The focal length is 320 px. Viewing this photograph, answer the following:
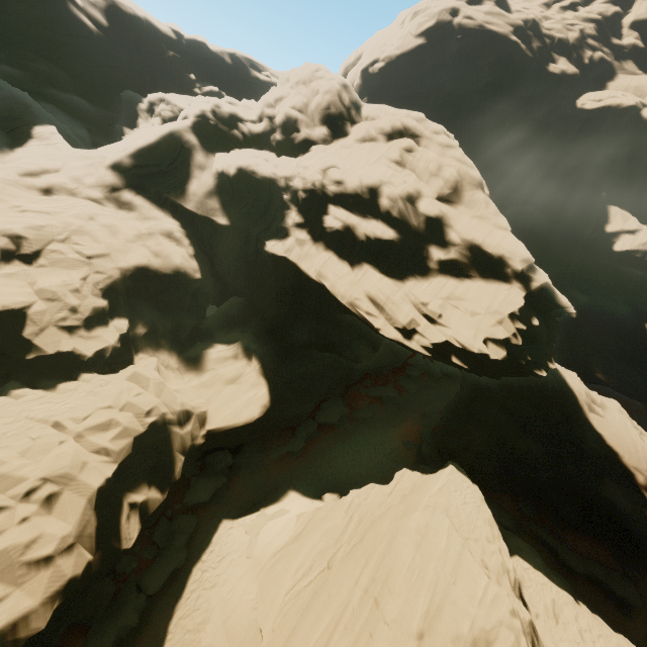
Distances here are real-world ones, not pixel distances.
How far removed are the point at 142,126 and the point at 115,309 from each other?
26.1 metres

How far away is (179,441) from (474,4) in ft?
272

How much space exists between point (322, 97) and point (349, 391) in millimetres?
29125

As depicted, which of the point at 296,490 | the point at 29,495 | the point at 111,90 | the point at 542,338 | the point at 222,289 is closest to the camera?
the point at 29,495

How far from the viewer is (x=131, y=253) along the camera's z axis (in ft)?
73.6

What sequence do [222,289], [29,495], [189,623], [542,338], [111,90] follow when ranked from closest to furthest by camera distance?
1. [29,495]
2. [189,623]
3. [542,338]
4. [222,289]
5. [111,90]

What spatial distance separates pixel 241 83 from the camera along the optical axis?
5544cm

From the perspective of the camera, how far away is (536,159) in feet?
187

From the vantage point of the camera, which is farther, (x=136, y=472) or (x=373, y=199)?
(x=373, y=199)

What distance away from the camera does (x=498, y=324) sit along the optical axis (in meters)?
19.7

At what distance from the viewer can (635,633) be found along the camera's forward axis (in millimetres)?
19703

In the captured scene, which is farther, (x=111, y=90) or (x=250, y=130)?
(x=111, y=90)

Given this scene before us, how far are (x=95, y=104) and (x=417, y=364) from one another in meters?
53.4

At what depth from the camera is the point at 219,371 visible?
23.2 m

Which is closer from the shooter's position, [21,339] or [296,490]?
[21,339]

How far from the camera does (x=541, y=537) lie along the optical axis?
78.6ft

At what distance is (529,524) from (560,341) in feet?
108

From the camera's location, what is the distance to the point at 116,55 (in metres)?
39.3

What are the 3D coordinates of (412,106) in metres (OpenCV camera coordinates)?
(17.16, -41.58, 62.03)

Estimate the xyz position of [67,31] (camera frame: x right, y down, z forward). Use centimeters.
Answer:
(-2768, -3150, 3494)

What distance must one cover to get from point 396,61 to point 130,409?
2862 inches

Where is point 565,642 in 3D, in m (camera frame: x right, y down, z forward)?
(10.24, 13.49, 13.68)

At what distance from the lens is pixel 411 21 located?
199 ft
